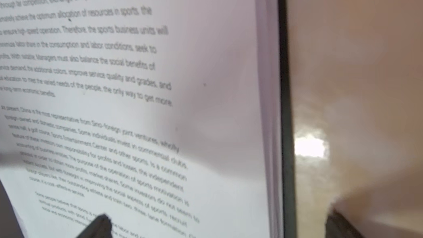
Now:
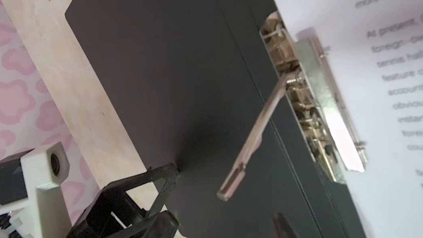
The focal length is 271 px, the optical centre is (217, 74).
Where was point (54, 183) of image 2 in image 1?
out of view
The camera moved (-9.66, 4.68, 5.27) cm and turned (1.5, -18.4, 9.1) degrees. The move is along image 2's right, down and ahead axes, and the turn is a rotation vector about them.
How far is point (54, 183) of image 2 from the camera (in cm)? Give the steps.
Match in image 1: out of view, so can't triangulate
Depth by eye ≈ 21.3 cm
